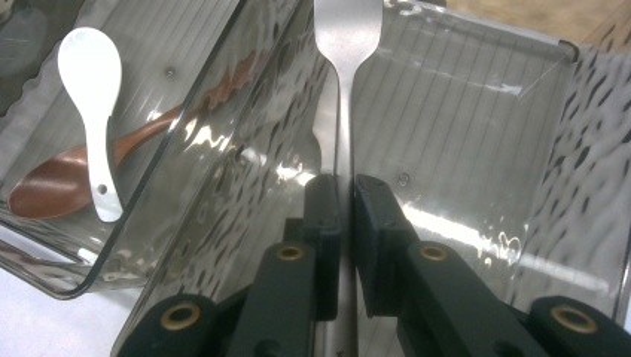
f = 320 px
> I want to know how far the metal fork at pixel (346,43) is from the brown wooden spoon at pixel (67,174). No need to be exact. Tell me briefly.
Somewhere around 19 cm.
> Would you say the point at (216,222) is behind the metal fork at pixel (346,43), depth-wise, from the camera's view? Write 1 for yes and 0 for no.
1
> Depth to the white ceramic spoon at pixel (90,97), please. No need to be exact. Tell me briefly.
Roughly 21 cm from the viewpoint.
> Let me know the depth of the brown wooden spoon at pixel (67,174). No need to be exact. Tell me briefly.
Estimated at 19 cm.
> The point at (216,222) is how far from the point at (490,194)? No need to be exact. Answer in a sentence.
My estimate is 16 cm.
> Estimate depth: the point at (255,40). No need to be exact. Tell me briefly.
Somewhere near 17 cm.
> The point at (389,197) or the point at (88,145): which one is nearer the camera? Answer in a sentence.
That would be the point at (389,197).
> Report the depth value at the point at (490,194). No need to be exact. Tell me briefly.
Somewhere near 19 cm.
